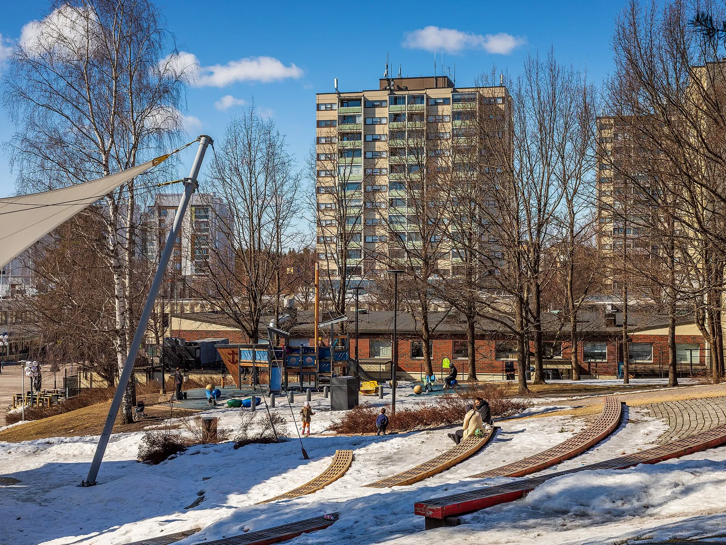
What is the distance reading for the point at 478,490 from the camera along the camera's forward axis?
9.39 metres

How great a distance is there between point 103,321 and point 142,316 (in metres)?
11.1

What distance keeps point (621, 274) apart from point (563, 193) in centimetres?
572

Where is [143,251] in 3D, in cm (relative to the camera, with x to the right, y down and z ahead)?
(-955, -90, 2920)

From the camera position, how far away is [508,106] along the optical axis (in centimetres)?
3027

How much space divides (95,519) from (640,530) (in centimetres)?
932

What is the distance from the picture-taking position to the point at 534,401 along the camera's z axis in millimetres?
23195

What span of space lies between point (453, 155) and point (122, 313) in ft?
55.5

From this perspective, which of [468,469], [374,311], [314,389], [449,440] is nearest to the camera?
[468,469]

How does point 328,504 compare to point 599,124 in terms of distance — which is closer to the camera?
point 328,504

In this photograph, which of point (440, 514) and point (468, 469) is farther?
point (468, 469)

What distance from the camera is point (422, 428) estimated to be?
63.9 ft

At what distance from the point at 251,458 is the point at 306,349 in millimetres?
14022

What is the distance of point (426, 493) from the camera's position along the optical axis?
10253 mm

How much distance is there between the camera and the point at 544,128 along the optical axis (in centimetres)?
2972

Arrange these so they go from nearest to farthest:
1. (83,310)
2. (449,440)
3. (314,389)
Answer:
1. (449,440)
2. (83,310)
3. (314,389)

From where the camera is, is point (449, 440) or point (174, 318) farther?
point (174, 318)

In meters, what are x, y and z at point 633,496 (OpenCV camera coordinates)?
(3.47, 2.87, 8.80)

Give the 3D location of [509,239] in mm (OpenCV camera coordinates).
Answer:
(6044, -1365, 28123)

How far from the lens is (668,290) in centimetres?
2231

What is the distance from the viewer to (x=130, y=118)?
23.2 metres

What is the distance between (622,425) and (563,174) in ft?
55.1

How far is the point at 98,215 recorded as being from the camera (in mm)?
22418
